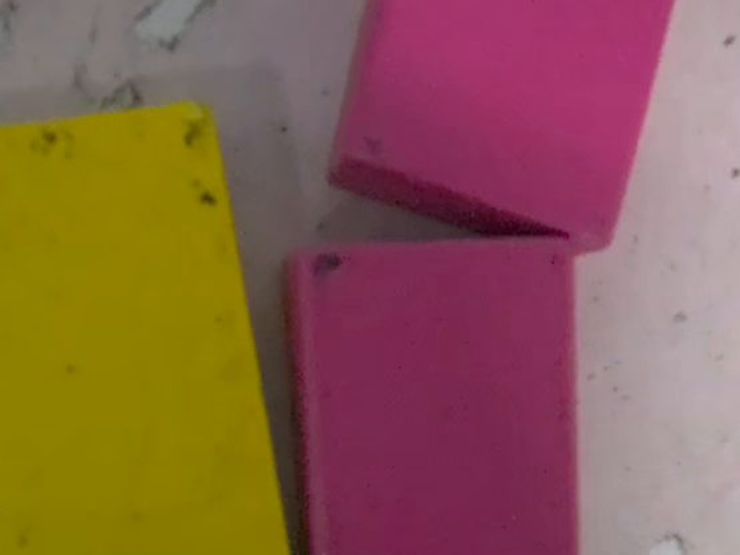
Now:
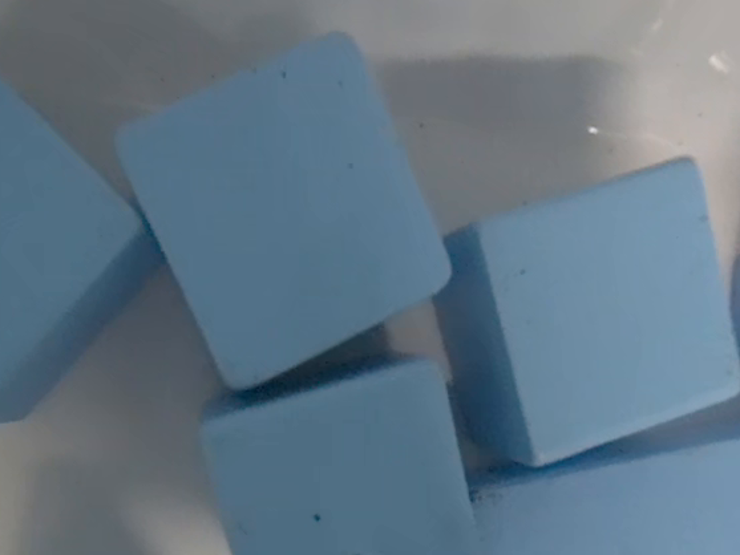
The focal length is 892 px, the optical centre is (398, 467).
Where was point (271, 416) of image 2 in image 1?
moved
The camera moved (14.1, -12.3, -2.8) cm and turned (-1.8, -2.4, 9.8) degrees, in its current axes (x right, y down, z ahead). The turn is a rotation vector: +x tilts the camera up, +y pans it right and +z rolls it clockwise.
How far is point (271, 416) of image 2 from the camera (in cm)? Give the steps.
In image 1: it moved, so can't triangulate
Depth by eye: about 10.3 cm
